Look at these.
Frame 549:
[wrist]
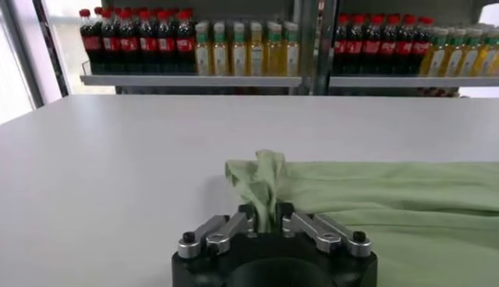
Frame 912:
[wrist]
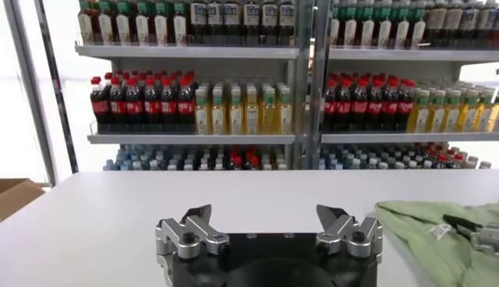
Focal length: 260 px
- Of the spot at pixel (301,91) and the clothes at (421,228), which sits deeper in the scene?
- the spot at pixel (301,91)
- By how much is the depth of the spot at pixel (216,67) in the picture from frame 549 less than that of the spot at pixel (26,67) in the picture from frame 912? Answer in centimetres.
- 55.5 cm
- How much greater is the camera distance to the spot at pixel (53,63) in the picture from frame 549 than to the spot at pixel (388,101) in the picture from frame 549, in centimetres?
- about 36.4 cm
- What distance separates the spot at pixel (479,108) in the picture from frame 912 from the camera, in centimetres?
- about 115.5 cm
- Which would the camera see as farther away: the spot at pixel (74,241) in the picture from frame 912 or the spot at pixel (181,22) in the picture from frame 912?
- the spot at pixel (181,22) in the picture from frame 912
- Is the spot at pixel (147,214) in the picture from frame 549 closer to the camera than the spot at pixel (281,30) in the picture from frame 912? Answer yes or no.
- yes
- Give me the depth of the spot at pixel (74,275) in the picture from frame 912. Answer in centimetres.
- about 31.8 cm
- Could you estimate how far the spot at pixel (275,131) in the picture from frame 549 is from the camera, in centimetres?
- about 40.4 cm
